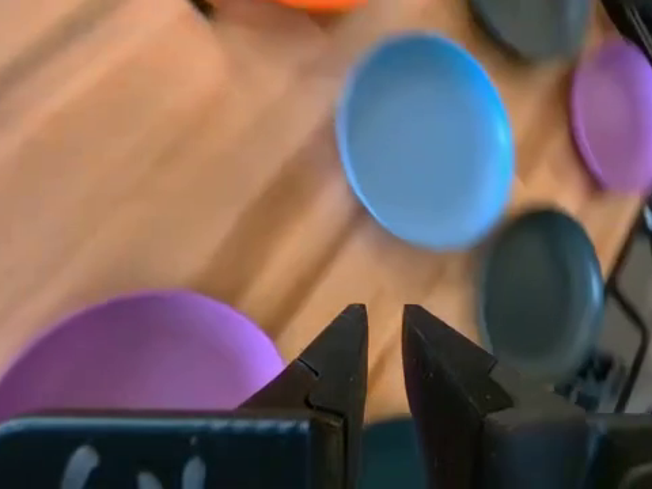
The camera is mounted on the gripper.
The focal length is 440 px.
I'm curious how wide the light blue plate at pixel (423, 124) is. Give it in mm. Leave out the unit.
198
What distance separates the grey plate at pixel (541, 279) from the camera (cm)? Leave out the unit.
50.4
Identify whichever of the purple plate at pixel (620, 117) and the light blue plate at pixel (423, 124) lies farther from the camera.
purple plate
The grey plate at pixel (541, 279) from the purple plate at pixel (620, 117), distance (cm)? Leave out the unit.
27.2
